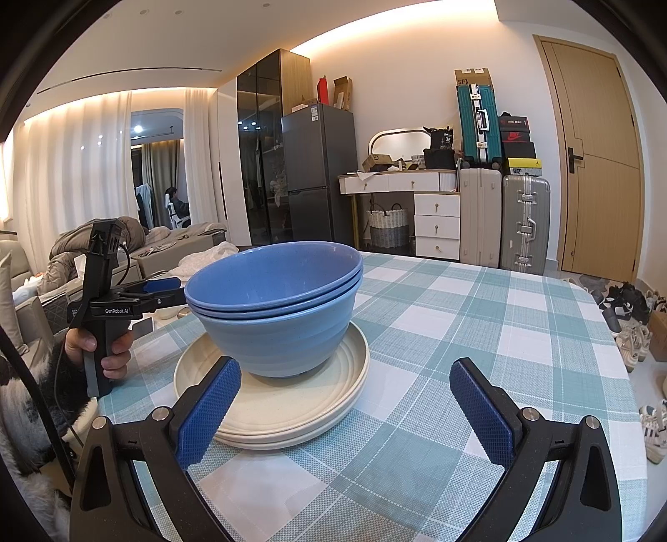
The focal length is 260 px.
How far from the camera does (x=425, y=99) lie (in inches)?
74.84

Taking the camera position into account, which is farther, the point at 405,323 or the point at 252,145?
the point at 252,145

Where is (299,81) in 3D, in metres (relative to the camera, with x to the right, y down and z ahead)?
(-0.567, -2.497, 2.312)

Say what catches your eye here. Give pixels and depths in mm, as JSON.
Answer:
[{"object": "checked table", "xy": [480, 334], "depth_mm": 340}]

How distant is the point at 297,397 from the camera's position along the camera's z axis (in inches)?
10.31

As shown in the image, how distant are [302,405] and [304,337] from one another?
0.097 meters

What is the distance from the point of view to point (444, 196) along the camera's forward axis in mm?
1869

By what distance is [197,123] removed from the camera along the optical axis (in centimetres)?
279.8

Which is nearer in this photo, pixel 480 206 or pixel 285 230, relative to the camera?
pixel 480 206

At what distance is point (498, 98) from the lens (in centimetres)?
152.2

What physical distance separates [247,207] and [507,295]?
3530mm

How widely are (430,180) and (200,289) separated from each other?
2.030 metres

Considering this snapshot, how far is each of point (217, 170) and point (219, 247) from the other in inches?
120.51

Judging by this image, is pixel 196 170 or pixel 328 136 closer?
pixel 328 136

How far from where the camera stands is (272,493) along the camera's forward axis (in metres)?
0.156

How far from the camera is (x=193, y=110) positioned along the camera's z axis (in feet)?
8.720

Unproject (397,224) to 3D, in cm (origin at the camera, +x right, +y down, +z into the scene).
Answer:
(47.4, -56.9, 223.9)

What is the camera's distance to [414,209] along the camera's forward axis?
2.072 m
